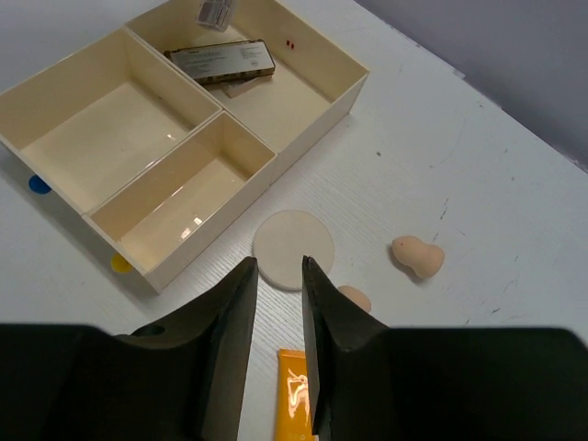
Q1. Estimate the true distance between the surface at (259,254) and the orange tube at (294,400). [centimetres] Number only.
A1. 14.4

Q2. Tell me the distance from the viewpoint to the surface at (288,393). [centimetres] Number only.
A2. 33.2

Q3. In this picture, how far from the camera is the orange tube at (294,400), in centimetres? Number only.
A3. 33.1

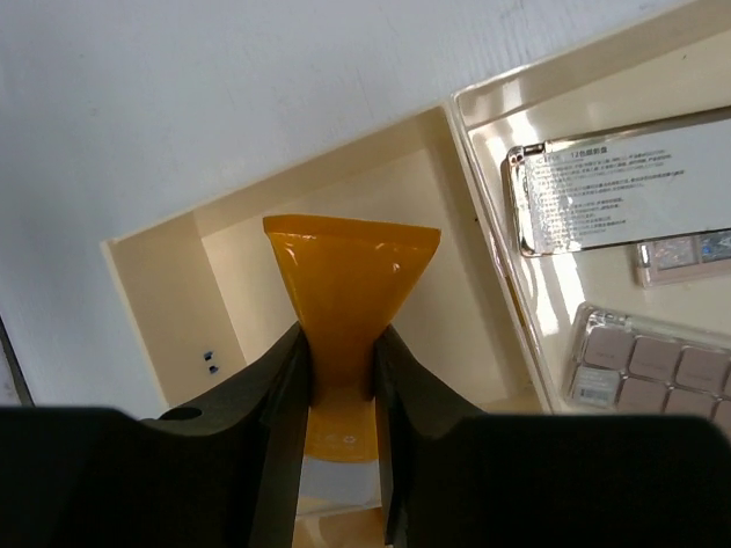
Q4. Estimate the true distance between the surface at (327,172) and the tube at (346,275). [centimetres] Number only.
A4. 11.2

Q5. Tell me the distance from the viewpoint to the tube at (346,275). [centimetres] Number only.
A5. 12.1

Q6. In this picture, how far from the camera is the surface at (706,385), in centimetres? Number only.
A6. 21.2

